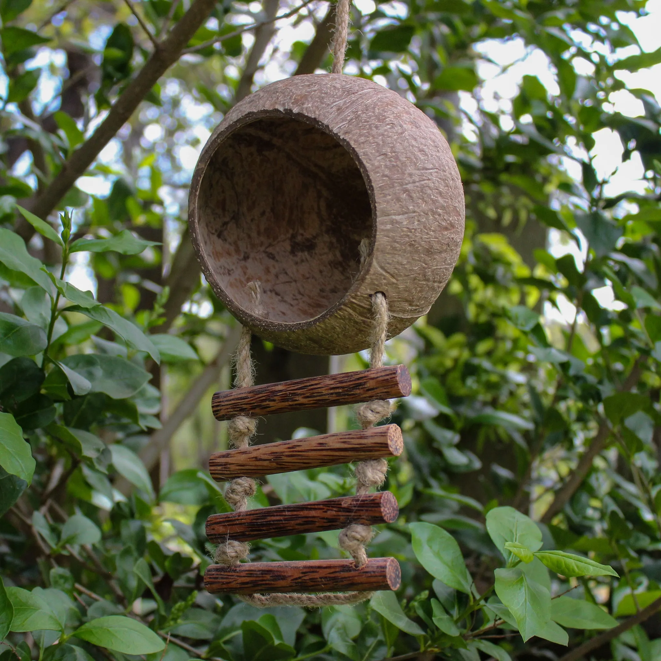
**Question:** Please work out how wide the rope knot near 356,541 is.
**Answer:** ~0.014 metres

**Question:** Need to know how long the wooden dowel near 312,392 is before moving on.
**Answer:** ~0.093 metres

**Question:** Set the gripper width for the wooden dowel near 312,392: how wide is it?
**Answer:** ~0.014 metres

**Question:** What distance is the rope knot near 356,541 from the camera at?
**Answer:** ~0.469 metres

